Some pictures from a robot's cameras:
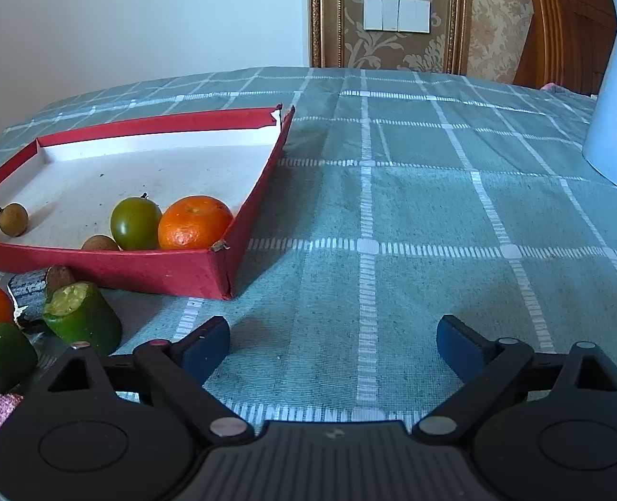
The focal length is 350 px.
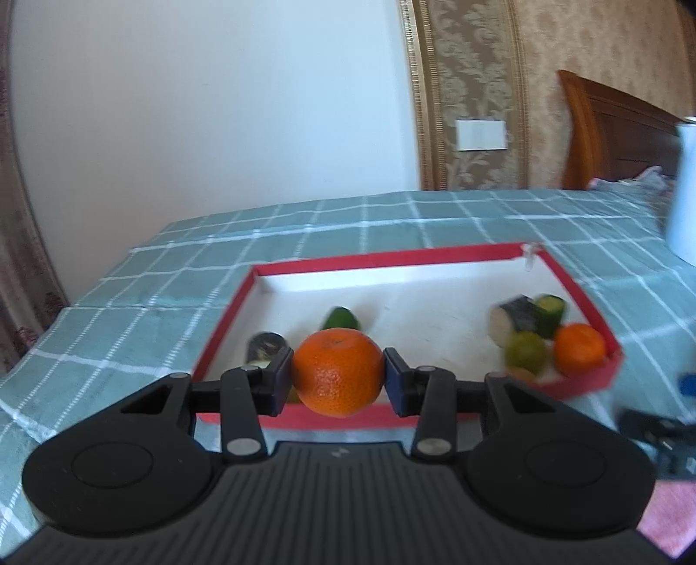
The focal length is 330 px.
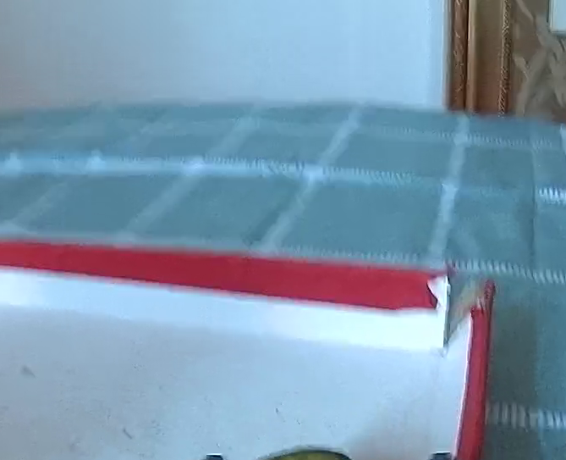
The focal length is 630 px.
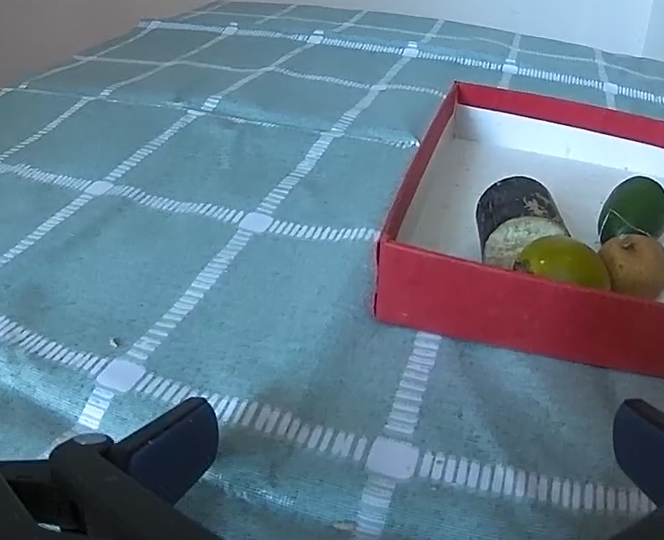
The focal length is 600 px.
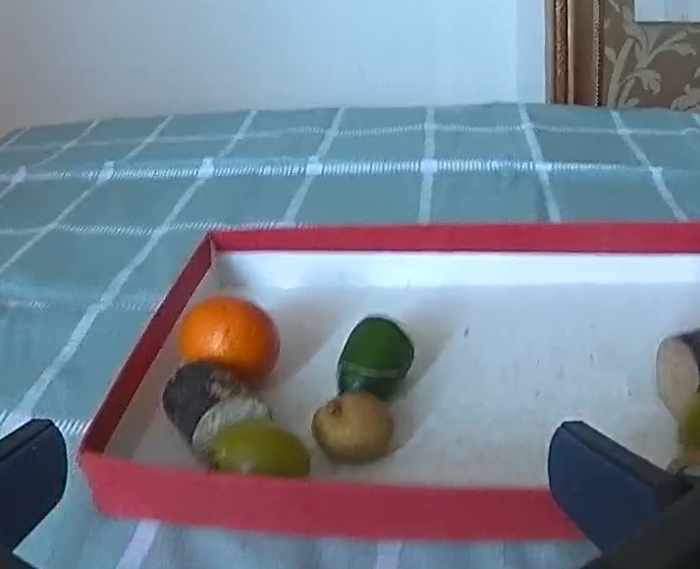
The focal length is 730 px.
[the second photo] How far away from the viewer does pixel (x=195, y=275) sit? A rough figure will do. 432mm
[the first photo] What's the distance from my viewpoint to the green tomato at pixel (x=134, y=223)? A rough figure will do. 192mm
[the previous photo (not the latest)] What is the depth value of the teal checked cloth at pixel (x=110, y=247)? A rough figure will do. 247mm
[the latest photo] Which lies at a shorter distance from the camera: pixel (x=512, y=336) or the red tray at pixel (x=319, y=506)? the red tray at pixel (x=319, y=506)
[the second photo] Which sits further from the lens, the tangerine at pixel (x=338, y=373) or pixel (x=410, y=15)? pixel (x=410, y=15)
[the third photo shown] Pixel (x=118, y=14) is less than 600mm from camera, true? no
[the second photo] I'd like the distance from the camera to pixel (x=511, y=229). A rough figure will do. 441mm
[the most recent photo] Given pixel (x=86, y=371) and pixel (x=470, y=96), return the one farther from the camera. pixel (x=470, y=96)
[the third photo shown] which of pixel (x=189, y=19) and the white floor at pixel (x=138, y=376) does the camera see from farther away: pixel (x=189, y=19)
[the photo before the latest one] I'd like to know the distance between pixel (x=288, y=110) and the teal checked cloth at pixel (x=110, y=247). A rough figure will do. 173mm
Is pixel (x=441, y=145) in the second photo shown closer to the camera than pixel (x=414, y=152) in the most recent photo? no
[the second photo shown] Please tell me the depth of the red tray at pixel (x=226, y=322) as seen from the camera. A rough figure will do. 274mm
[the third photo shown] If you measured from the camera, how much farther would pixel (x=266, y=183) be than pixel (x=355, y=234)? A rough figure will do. 75mm
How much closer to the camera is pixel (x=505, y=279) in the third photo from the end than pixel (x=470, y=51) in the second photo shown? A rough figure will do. 399mm
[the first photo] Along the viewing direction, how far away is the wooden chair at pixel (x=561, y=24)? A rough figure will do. 671mm
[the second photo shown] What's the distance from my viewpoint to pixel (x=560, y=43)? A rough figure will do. 751mm
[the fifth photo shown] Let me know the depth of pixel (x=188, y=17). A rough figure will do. 866mm
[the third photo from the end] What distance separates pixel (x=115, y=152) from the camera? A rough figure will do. 521mm
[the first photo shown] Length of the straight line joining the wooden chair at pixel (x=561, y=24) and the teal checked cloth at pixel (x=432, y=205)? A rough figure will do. 981mm
